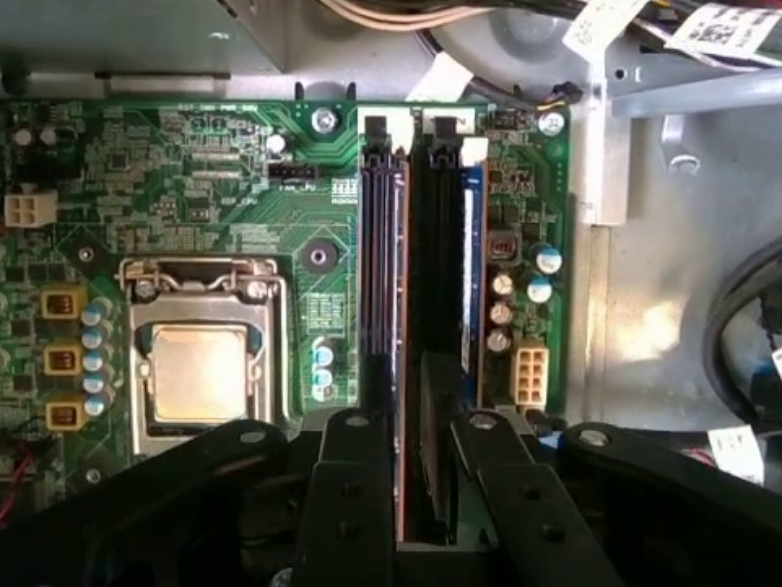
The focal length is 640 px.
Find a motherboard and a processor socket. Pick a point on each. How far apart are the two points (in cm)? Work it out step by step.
Motherboard: pixel (82, 285), depth ≈ 20.7 cm
Processor socket: pixel (207, 317), depth ≈ 20.4 cm
Difference in the image plane ≈ 4.2 cm
Depth difference = 20.7 − 20.4 = 0.3 cm
Distance = √(difference in the image plane² + depth difference²) = √(4.2² + 0.3²) = 4.2 cm
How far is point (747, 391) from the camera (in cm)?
22.6
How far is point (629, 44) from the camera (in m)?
0.21
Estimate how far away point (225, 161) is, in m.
0.20
